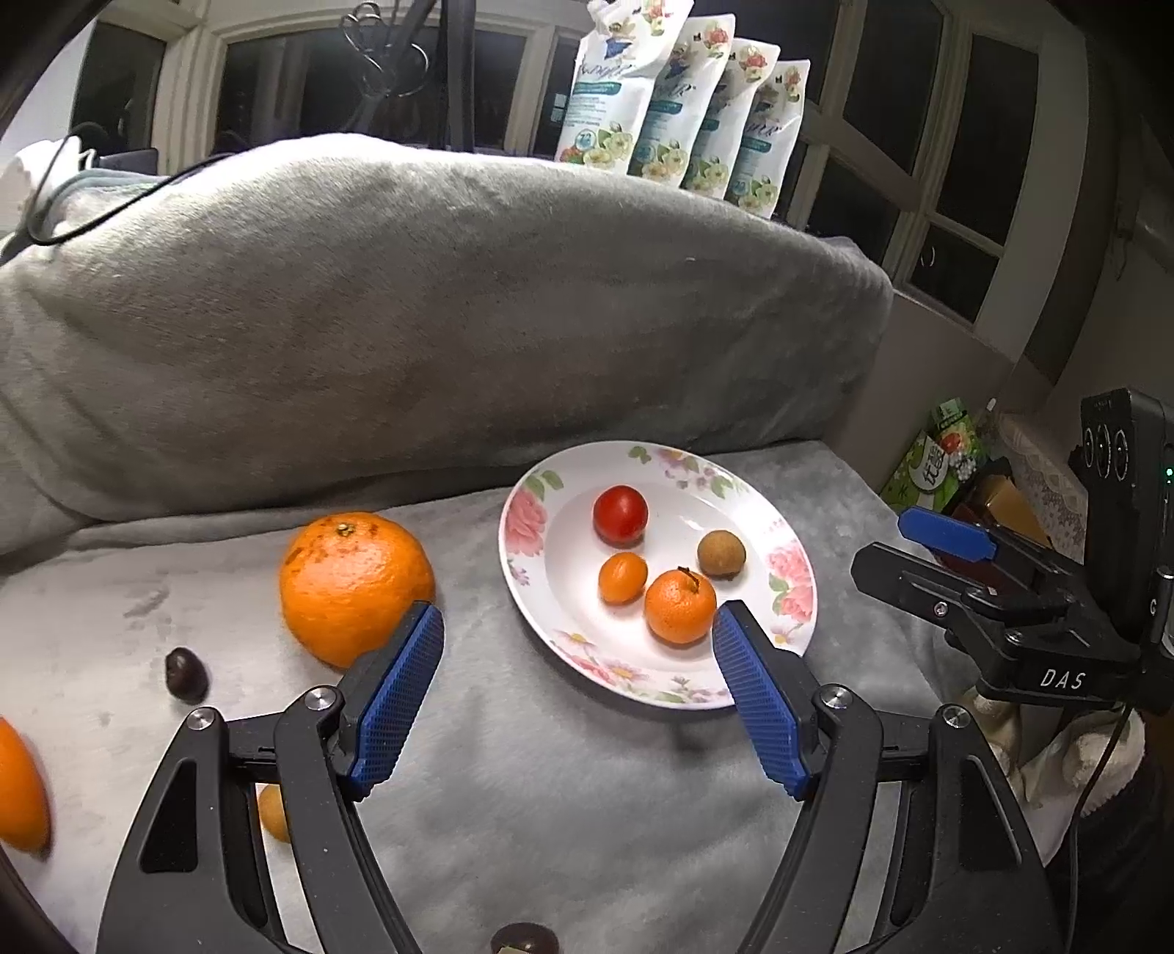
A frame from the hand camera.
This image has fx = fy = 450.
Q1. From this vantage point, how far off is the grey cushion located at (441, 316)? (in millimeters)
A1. 189 mm.

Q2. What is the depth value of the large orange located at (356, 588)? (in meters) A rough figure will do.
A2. 0.16 m.

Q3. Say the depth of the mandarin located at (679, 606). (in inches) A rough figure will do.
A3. 8 in.

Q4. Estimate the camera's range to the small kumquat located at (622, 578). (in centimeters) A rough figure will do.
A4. 22 cm.

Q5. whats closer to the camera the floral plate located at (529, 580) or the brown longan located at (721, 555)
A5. The floral plate.

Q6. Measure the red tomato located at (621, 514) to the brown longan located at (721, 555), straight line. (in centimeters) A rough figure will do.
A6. 6 cm.

